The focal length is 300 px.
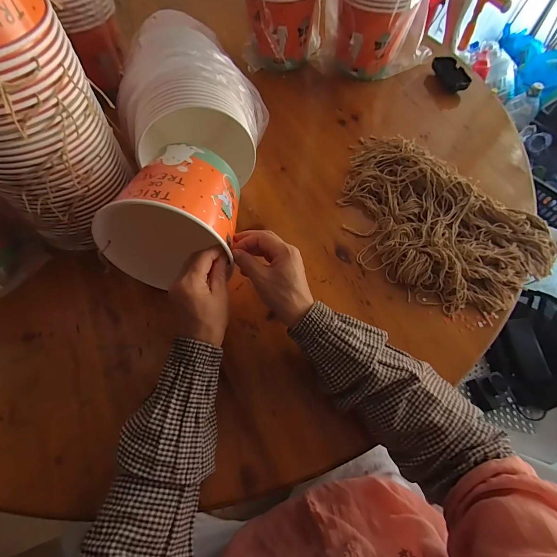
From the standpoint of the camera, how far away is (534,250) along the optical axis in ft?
1.521

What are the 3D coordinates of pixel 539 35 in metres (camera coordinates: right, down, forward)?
(1.648, -1.539, 1.945)

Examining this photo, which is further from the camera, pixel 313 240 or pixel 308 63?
pixel 308 63

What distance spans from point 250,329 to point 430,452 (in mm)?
239

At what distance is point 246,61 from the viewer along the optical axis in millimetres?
678

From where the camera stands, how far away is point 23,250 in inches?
17.37

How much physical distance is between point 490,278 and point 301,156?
375 millimetres

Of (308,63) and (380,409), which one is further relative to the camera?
(308,63)

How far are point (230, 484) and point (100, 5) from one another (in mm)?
747

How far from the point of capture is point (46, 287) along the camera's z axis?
16.71 inches

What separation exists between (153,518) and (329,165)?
0.551 meters

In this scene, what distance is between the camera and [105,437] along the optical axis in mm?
344

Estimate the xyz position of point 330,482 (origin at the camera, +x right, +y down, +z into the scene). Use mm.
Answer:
(83, 323, 473)

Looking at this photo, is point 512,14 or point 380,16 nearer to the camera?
point 380,16

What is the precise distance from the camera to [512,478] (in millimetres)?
252

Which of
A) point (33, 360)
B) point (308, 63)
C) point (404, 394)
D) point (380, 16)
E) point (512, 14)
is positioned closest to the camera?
point (404, 394)

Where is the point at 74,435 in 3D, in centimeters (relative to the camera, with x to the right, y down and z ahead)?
(-23.4, 17.9, 33.9)

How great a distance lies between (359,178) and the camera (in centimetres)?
52.1

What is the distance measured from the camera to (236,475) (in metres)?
0.325

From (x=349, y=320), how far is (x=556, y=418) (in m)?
0.719

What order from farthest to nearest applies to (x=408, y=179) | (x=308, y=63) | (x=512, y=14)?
(x=512, y=14)
(x=308, y=63)
(x=408, y=179)

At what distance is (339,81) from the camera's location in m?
0.690

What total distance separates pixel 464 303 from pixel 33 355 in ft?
1.904
